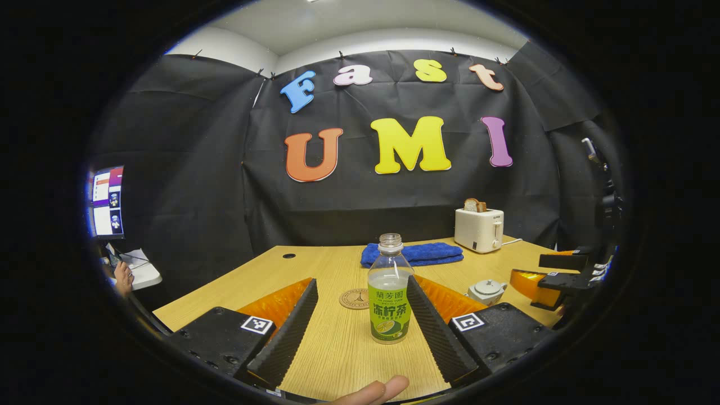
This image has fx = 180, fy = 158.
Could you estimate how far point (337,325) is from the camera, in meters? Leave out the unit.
0.249
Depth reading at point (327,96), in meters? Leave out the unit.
0.769
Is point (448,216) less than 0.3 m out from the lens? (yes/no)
no
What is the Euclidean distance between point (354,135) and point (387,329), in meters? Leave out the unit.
0.778
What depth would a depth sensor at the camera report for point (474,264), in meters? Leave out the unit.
0.429
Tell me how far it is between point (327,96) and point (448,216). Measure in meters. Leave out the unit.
0.899
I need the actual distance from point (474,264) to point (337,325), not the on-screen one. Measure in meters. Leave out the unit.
0.421
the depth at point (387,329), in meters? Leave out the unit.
0.182
